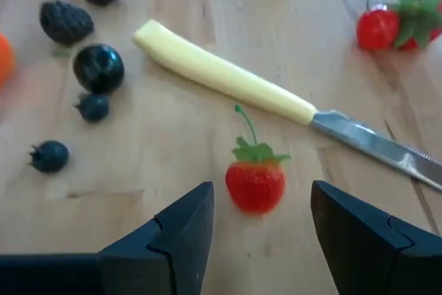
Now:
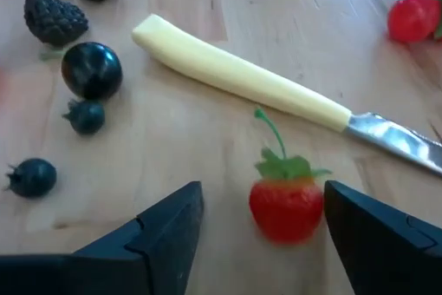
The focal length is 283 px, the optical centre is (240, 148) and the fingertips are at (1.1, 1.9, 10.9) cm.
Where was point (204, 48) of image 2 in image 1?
[195, 51]
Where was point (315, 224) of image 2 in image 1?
[278, 198]
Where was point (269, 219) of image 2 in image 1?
[240, 193]
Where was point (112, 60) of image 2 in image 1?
[115, 60]
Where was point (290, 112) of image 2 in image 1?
[266, 108]
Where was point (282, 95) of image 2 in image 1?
[259, 94]
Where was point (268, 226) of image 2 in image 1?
[240, 198]
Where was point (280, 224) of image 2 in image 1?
[249, 197]
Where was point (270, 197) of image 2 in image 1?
[241, 175]
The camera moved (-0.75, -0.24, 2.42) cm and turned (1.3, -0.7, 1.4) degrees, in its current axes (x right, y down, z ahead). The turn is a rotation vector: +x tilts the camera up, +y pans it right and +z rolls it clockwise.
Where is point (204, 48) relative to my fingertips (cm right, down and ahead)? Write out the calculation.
Match in image 1: (195, 51)
Lens distortion: small
Without the rotation = (195, 51) rotated by (-1.3, 0.7, -1.4) degrees = (197, 59)
Disparity in y = 59 - 48 = 11 px
Pixels from centre = 59 - 148 = -89 px
Depth = (focal length × move down - pixels from centre × move ahead) / disparity = (283 × (-0.24) - (-89) × 2.42) / 11 = (-67.92 - (-215.38)) / 11 = 147.46 / 11 = 13.4 cm
Right of the camera = (x - centre x) × depth / focal length = (204 - 240) × 13.4 / 283 = -1.7 cm
Down from the camera = (y - centre y) × depth / focal length = (48 - 148) × 13.4 / 283 = -4.7 cm
Offset = (right, down, depth) - fingertips = (-1.7, -4.7, 13.4) - (1.1, 1.9, 10.9) = (-2.8, -6.6, 2.5) cm
Between the fingers? no
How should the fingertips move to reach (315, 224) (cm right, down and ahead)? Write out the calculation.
Match in image 1: (278, 198)
Lens distortion: small
Without the rotation = (278, 198) rotated by (-1.3, 0.7, -1.4) degrees = (283, 204)
Disparity in x = 283 - 315 = -32 px
Pixels from centre = 283 - 240 = 43 px
Depth = (focal length × move right - pixels from centre × move ahead) / disparity = (283 × (-0.75) - 43 × 2.42) / (-32) = (-212.25 - 104.06) / (-32) = -316.31 / (-32) = 9.9 cm
Right of the camera = (x - centre x) × depth / focal length = (315 - 240) × 9.9 / 283 = 2.6 cm
Down from the camera = (y - centre y) × depth / focal length = (224 - 148) × 9.9 / 283 = 2.7 cm
Offset = (right, down, depth) - fingertips = (2.6, 2.7, 9.9) - (1.1, 1.9, 10.9) = (1.5, 0.8, -1.0) cm
Between the fingers? yes
